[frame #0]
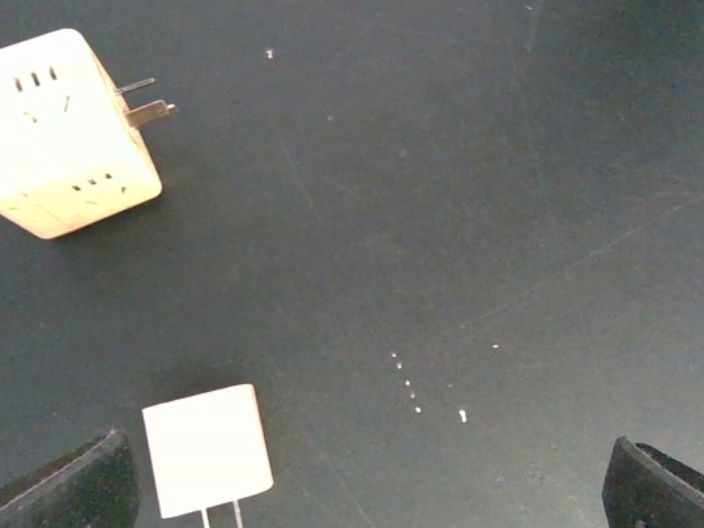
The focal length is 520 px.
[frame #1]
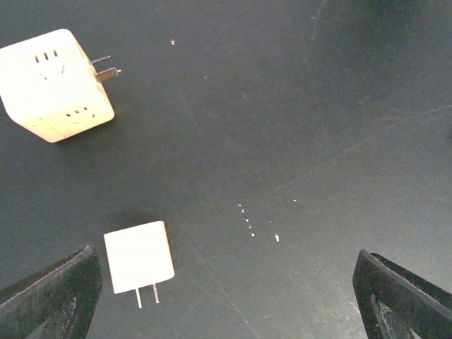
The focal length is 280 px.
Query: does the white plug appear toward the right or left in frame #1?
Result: left
